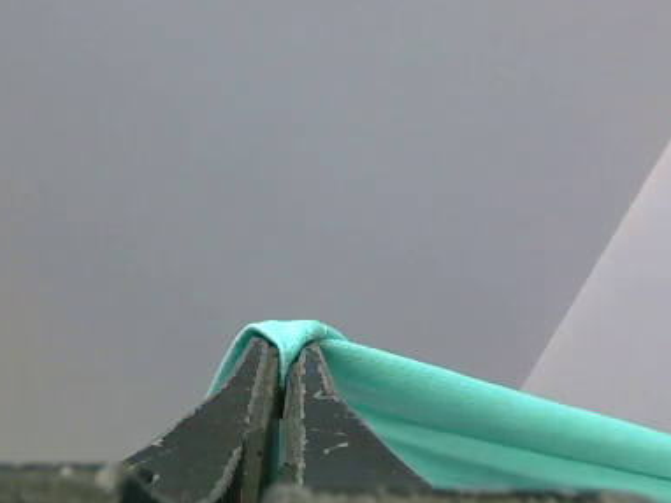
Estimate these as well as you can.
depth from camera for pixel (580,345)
Roughly 105.4 cm from the viewpoint.
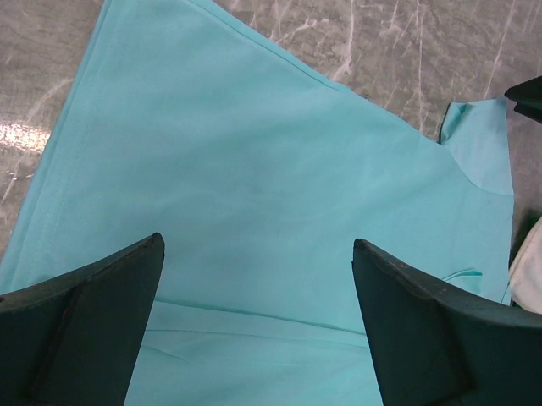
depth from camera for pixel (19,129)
Roughly 20.0 cm from the viewpoint.
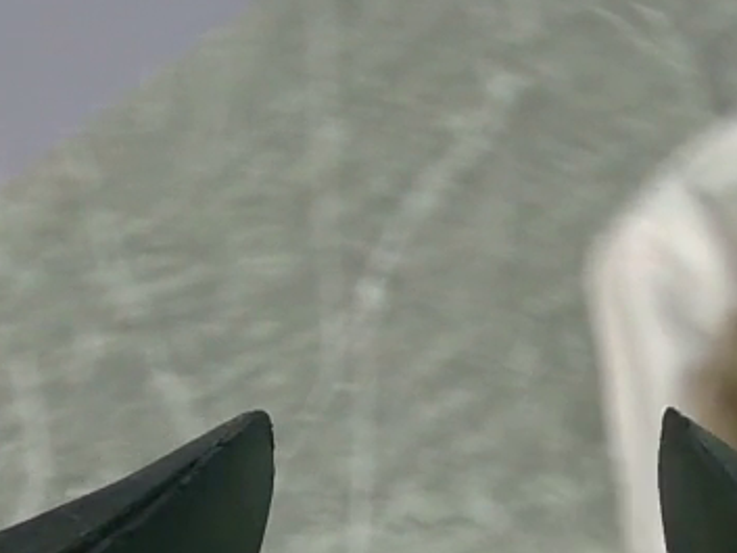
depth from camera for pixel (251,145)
Roughly 56.5 cm from the viewpoint.
